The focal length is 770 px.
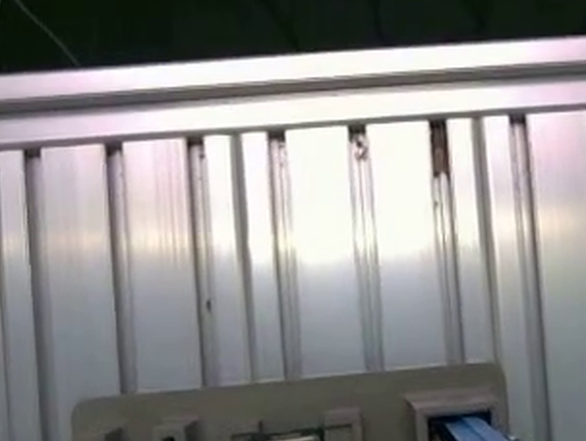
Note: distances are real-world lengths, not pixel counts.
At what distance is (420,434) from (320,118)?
0.530 feet

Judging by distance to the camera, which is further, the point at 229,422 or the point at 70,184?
the point at 70,184

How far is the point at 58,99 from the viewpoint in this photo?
0.40 meters

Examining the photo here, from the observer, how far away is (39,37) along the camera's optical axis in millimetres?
1300

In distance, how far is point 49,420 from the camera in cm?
38.2

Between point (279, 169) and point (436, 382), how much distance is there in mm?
131

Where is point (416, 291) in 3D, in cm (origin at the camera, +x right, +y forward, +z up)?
(6.1, 37.3, -3.5)

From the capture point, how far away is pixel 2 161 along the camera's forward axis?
1.314ft

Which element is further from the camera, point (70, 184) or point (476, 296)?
point (70, 184)

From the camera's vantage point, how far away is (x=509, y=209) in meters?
0.37

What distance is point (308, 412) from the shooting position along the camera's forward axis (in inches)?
14.13

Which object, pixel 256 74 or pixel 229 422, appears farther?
pixel 256 74

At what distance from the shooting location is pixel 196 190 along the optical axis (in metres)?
0.40

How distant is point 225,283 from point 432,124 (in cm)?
12.9

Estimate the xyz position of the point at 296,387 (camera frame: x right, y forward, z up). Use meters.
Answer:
(0.002, 0.362, -0.080)

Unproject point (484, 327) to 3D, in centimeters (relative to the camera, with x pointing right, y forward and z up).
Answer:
(9.4, 36.7, -5.2)

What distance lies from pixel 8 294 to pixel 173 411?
10.1cm

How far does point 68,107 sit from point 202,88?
69 mm

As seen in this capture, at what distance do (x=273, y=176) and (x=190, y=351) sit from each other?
3.76 inches

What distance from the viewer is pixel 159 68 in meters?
0.40

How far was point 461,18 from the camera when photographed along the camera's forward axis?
1.24 meters
